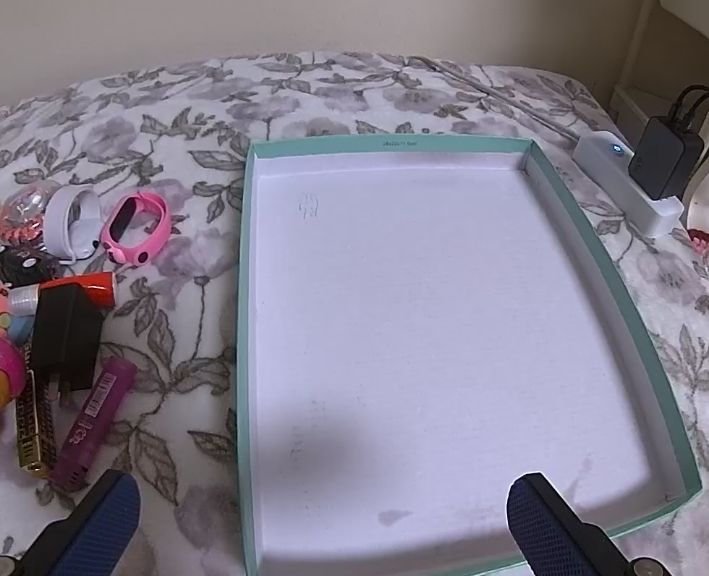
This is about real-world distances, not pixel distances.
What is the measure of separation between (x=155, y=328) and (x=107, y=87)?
41.1 centimetres

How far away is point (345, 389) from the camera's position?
22.6 centimetres

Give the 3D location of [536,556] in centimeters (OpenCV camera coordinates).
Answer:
(4.3, 6.0, 8.3)

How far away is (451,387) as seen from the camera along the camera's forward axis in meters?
0.229

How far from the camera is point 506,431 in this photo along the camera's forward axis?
213mm

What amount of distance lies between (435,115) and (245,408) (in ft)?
1.112

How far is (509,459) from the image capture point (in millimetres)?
204

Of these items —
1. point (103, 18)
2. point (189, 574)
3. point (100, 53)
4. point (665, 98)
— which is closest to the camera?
point (189, 574)

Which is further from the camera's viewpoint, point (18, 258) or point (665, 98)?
point (665, 98)

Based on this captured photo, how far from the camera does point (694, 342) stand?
0.847 ft

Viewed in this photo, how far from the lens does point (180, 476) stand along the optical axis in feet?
0.637

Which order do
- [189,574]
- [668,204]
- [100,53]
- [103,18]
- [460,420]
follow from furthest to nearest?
[100,53], [103,18], [668,204], [460,420], [189,574]

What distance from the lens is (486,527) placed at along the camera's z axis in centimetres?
18.2

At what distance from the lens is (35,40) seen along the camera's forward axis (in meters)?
0.440

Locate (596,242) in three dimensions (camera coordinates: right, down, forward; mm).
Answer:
(164, -35, 271)

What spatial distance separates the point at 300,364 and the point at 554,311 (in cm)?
16.1

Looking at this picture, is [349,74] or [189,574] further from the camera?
[349,74]

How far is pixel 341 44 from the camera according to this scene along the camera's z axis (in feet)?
1.676

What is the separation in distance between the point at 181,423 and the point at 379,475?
0.105 m

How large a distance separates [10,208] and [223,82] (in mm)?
269

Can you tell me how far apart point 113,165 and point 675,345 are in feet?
1.575

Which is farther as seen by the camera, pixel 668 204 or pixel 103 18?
pixel 103 18

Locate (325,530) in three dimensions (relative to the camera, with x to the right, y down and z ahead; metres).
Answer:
(-0.012, 0.109, 0.180)
